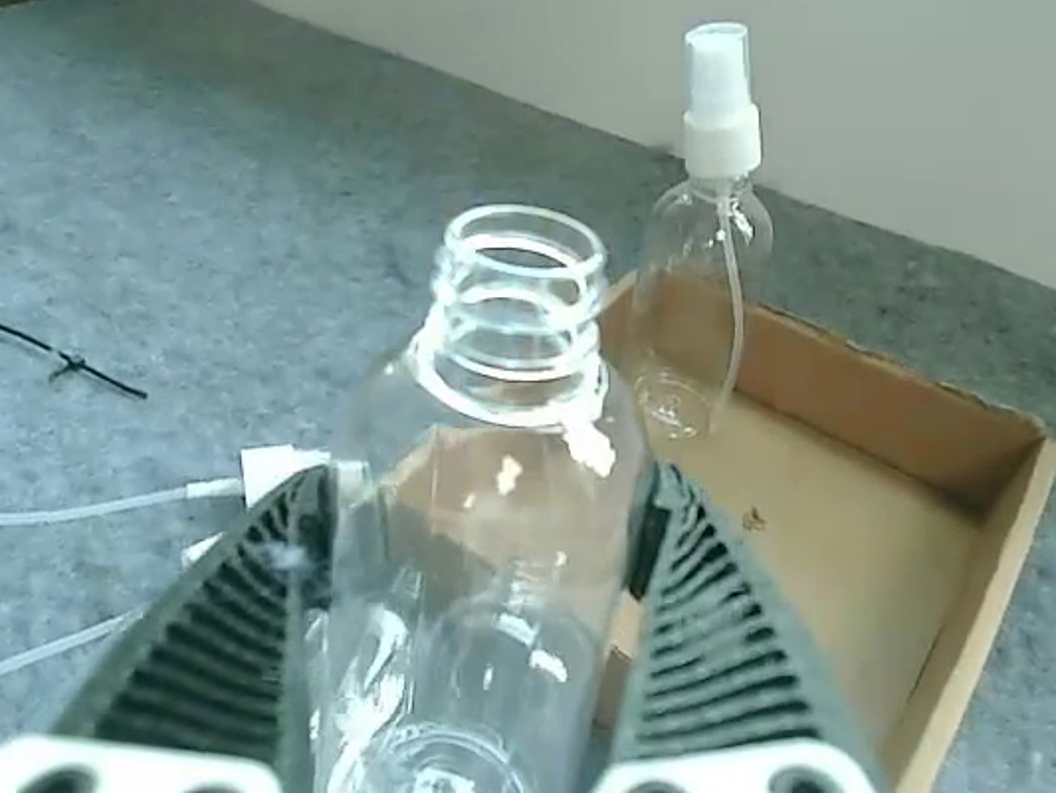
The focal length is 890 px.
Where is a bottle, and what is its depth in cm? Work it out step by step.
Pixel: (494, 456)
Edge pixels: (338, 494), (629, 511)
Size in the image = √((629 − 338)² + (511 − 494)²) = 291 px
Real size ≈ 3.7 cm
Depth = focal length × real size ÷ size in the image = 890 × 3.7 ÷ 291 = 11.3 cm
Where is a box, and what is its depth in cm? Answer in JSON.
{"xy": [890, 494], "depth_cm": 31.3}
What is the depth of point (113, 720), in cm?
7.7
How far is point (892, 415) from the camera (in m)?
0.315
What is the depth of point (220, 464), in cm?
30.7
